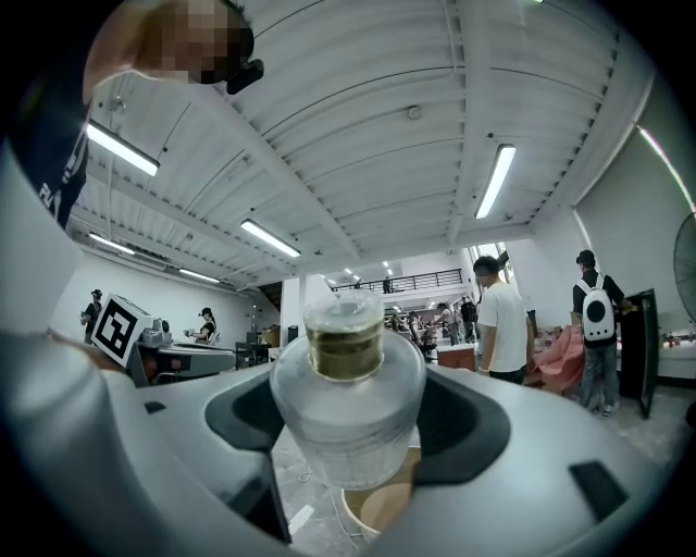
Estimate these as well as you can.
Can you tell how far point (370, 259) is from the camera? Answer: ~3.58 meters.
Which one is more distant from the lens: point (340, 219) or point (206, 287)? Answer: Point (206, 287).
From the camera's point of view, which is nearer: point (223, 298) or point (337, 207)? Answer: Point (337, 207).
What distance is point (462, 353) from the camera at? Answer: ~2.21 meters.
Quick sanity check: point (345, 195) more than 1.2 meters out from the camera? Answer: Yep.
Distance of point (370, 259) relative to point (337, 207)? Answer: ~1.56 meters.
